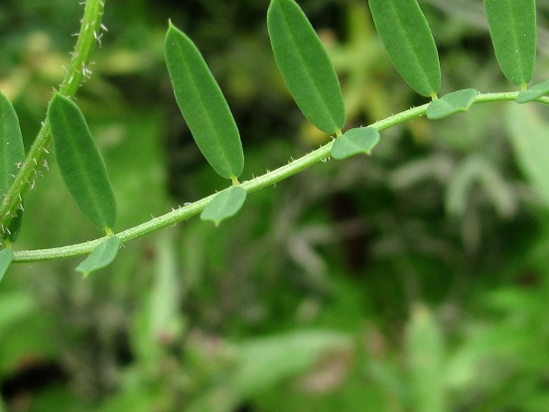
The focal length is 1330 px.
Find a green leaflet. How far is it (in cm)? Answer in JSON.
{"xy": [204, 105], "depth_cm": 13.7}
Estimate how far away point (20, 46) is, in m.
0.382
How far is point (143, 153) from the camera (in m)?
0.388
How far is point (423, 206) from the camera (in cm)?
37.0
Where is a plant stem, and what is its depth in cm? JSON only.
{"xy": [258, 184], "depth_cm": 12.7}
